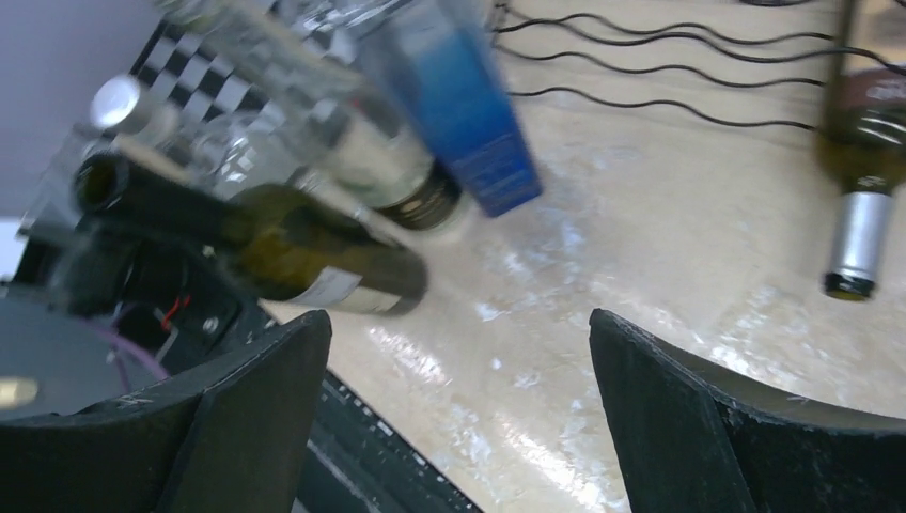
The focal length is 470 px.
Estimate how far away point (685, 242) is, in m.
0.39
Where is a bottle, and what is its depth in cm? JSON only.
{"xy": [300, 255], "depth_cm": 26.8}
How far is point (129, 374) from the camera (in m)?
0.53
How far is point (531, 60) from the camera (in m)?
0.46
